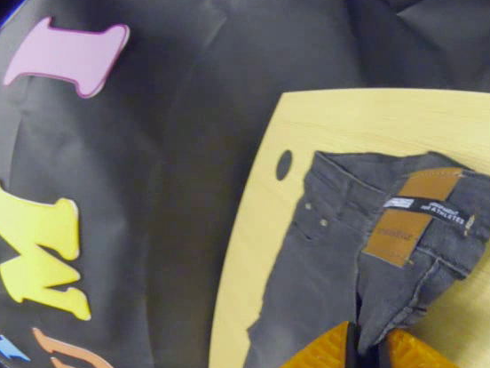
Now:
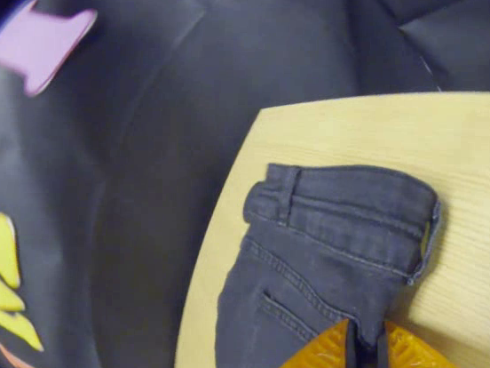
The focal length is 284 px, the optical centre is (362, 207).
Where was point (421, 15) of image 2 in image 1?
[414, 3]
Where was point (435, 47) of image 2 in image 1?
[429, 29]
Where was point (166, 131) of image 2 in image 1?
[207, 116]
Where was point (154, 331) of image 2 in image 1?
[198, 280]
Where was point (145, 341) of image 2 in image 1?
[189, 290]
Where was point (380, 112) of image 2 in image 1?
[367, 104]
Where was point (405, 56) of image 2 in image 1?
[402, 39]
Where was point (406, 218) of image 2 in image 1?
[375, 168]
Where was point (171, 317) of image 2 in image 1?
[213, 267]
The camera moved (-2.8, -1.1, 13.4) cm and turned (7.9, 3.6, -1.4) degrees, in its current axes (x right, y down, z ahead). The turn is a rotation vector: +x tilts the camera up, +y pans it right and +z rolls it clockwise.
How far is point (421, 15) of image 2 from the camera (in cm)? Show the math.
In image 1: (414, 3)
Lens distortion: too large to triangulate
Depth by eye: about 57.0 cm
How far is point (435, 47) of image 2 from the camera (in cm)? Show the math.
In image 1: (429, 29)
Lens distortion: too large to triangulate
Depth by eye: about 65.1 cm
